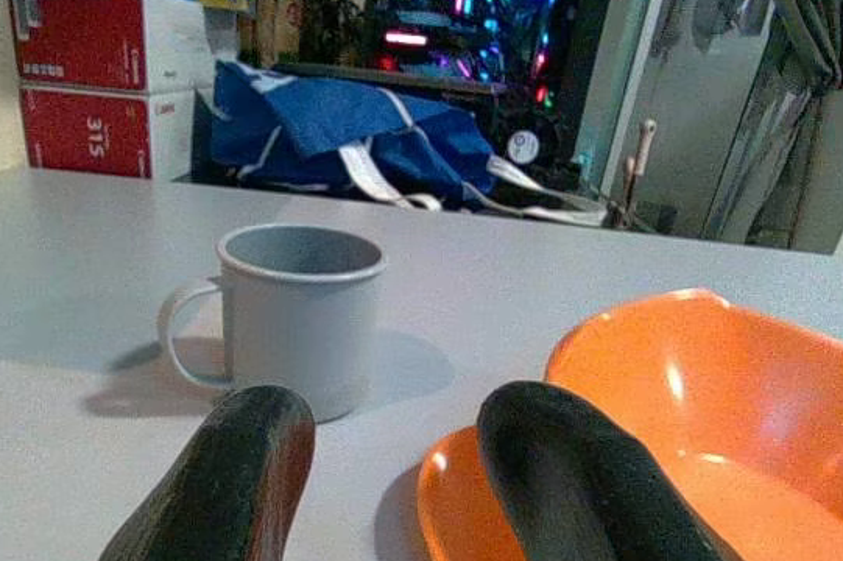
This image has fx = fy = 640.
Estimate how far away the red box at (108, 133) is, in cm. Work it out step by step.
Actual size ≈ 18.7 cm
Edges: (24, 130), (190, 136)
Size in the image = √((190 − 24)² + (136 − 130)²) = 166 px
Distance = focal length × actual size ÷ size in the image = 640 × 18.7 ÷ 166 = 72.1 cm
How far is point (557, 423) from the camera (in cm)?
8.5
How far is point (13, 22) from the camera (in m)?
0.671
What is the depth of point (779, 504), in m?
0.272
